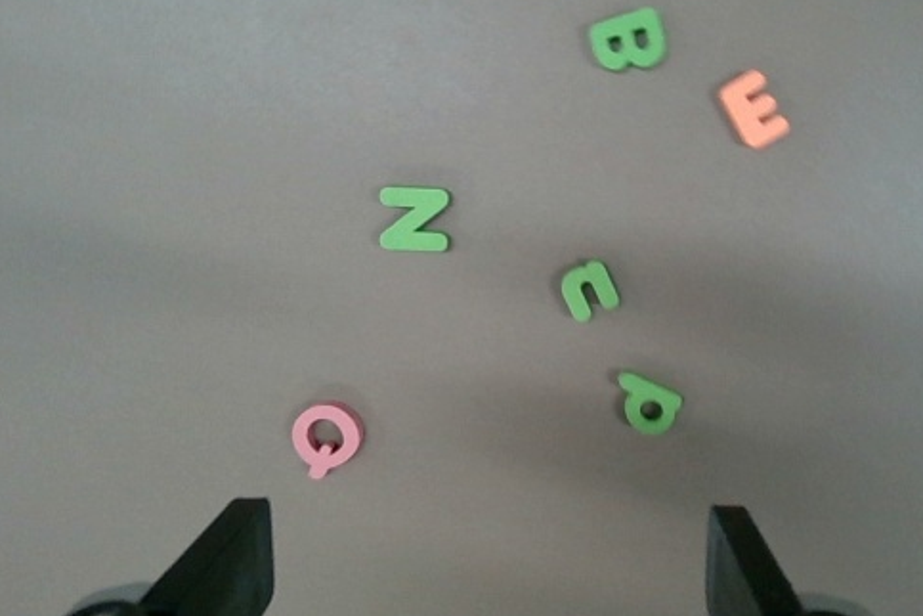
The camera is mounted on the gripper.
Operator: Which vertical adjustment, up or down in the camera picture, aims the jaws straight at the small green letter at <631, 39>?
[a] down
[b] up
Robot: b
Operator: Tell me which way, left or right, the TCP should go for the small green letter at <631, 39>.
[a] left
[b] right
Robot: b
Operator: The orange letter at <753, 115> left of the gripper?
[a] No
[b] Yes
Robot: a
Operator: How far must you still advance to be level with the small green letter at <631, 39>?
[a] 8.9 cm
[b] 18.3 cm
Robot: b
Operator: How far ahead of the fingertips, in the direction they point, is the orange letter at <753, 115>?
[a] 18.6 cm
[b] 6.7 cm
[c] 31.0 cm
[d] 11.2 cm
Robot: a
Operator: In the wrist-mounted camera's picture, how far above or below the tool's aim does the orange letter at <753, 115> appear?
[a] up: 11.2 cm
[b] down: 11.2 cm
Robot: a
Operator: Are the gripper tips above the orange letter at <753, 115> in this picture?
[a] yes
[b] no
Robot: b
